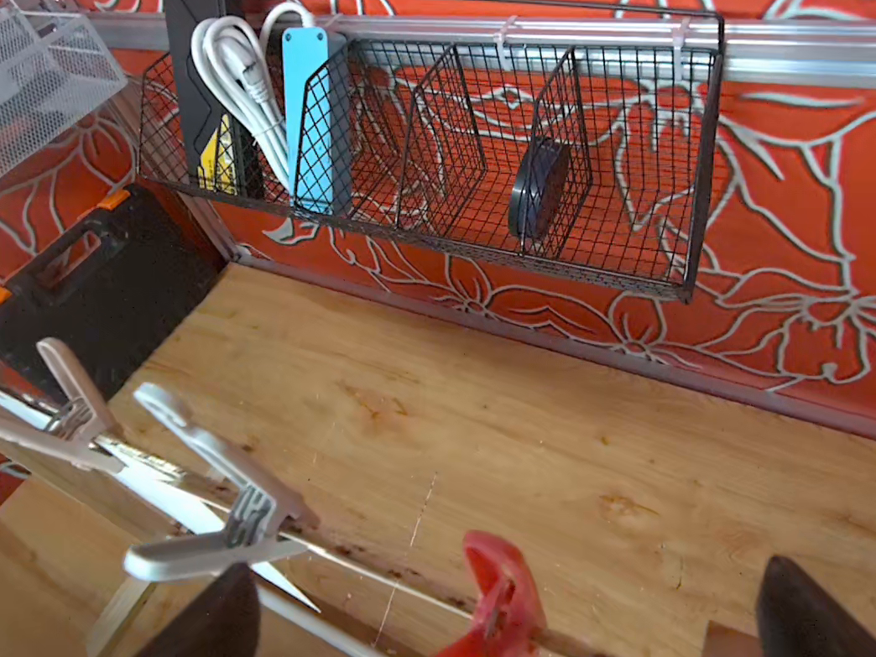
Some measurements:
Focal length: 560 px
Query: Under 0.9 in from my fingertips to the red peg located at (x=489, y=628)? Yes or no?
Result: no
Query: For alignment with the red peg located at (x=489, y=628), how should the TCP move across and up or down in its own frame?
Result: left: 0.2 in, then down: 1.2 in
